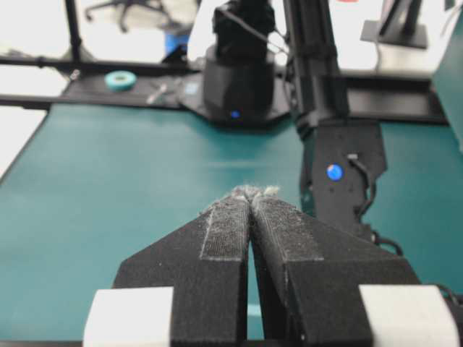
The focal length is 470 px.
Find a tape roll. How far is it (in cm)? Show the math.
Location: (121, 79)
Endpoints: (105, 81), (135, 81)
Span in pixels = 135 - 105 = 30 px
True span ~ 5.2 cm
Depth = focal length * true span / span in pixels = 470 * 5.2 / 30 = 81.5 cm
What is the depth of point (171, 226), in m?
0.551
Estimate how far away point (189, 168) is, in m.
0.645
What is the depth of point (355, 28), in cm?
119.1
